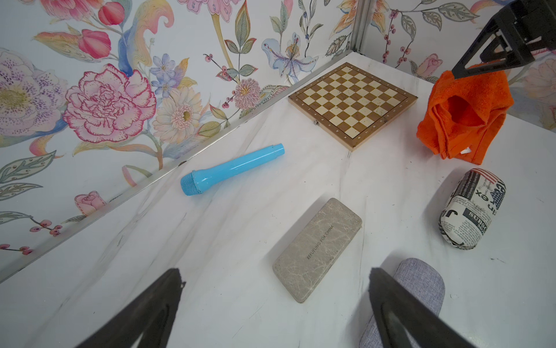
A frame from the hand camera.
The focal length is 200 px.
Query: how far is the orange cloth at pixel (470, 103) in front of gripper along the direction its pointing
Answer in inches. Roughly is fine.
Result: 11
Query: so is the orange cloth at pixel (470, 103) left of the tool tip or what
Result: no
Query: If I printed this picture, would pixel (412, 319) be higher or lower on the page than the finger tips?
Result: lower
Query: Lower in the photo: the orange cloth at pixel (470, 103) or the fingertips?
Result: the fingertips
